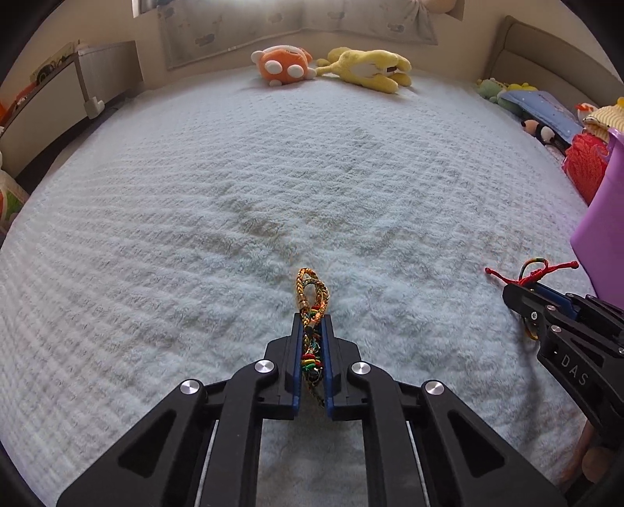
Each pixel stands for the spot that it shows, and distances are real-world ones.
Between point (x=399, y=303) and point (x=268, y=190), the distance is 13 cm.
Between point (x=330, y=165) and point (x=292, y=207), the greater distance from the camera belongs to point (x=330, y=165).
Seen from the camera, point (x=268, y=190) lies at a depth of 19 cm.
The z-distance from the camera to point (x=486, y=191) is 22 cm.
The distance from the camera to point (x=349, y=225) is 17 cm.
